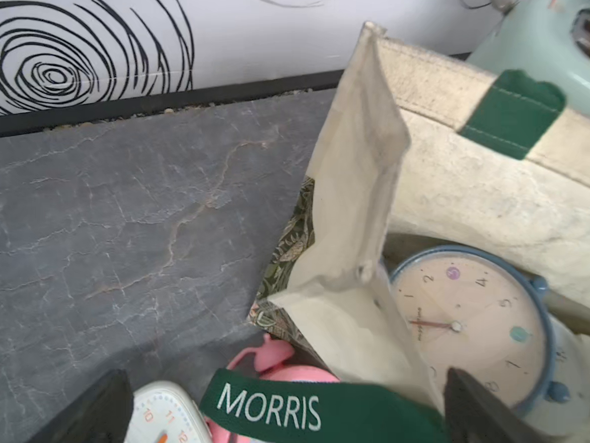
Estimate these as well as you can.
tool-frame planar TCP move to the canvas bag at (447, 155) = 9.9 centimetres right, 1.1 centimetres up
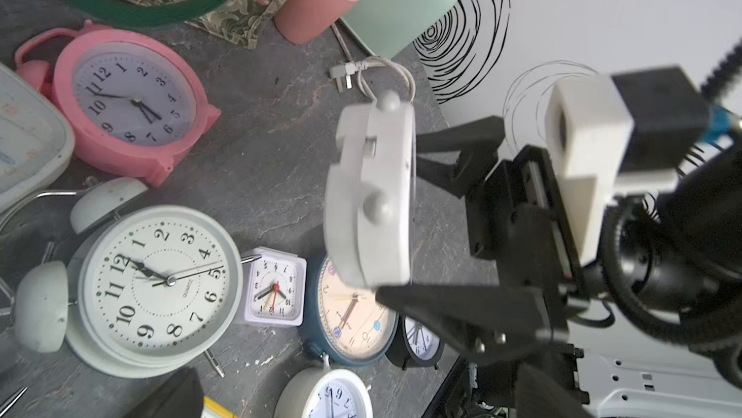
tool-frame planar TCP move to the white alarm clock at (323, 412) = 3.2 centimetres left, 22.2 centimetres down
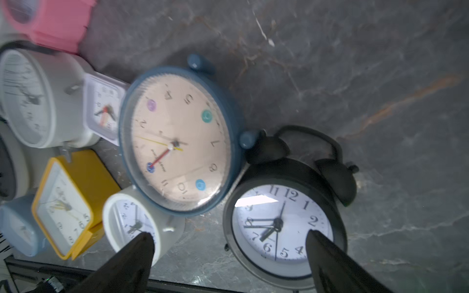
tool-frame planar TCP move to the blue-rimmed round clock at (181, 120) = 4.3 centimetres left, 4.3 centimetres up
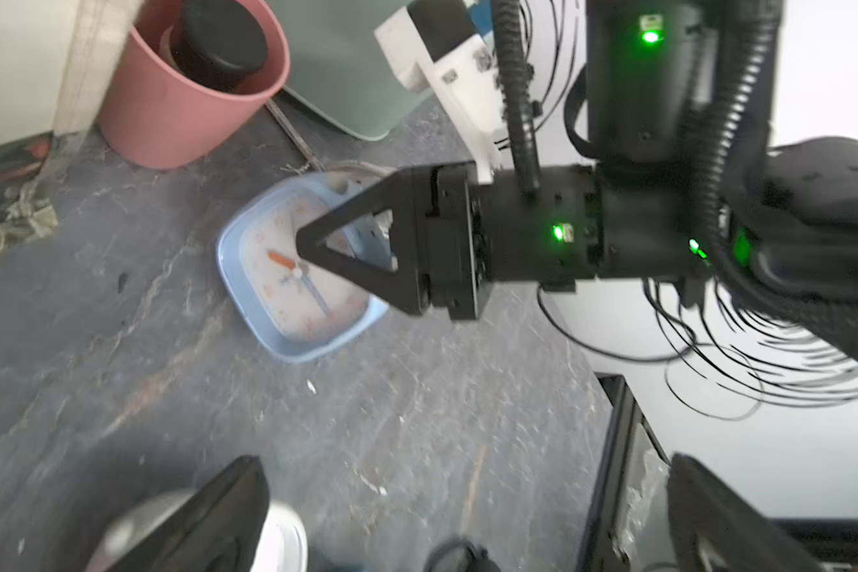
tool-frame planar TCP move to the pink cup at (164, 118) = 15.0 centimetres left, 3.6 centimetres up
